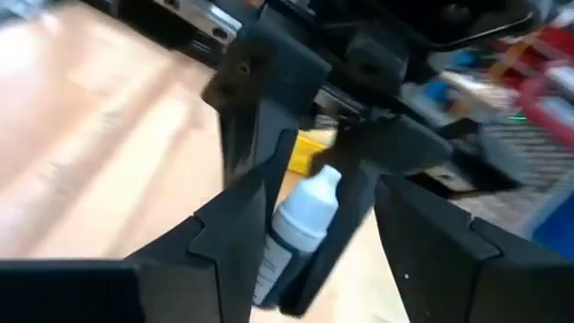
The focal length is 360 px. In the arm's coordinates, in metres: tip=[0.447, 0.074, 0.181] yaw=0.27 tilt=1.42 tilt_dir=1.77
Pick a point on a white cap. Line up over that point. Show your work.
White cap: at (309, 205)
Going straight down, the gripper lands at: (317, 184)
Error right in the image ~ -0.001 m
Error up in the image ~ -0.007 m
Image right, in the arm's axes = (cos(yaw), sin(yaw)) = (cos(0.27), sin(0.27)) = (0.964, 0.267)
Image up, in the arm's axes = (-sin(yaw), cos(yaw)) = (-0.267, 0.964)
Move = error right * image right + error up * image up = -0.001 * (0.964, 0.267) + (-0.007) * (-0.267, 0.964) = (0.001, -0.007) m
Goal = tip + move = (0.447, 0.074) + (0.001, -0.007) = (0.448, 0.067) m
Length of the move = sqrt(0.001**2 + (-0.007)**2) = 0.007 m
Lined up to begin with (within 0.02 m)? 0.007 < 0.02, so yes
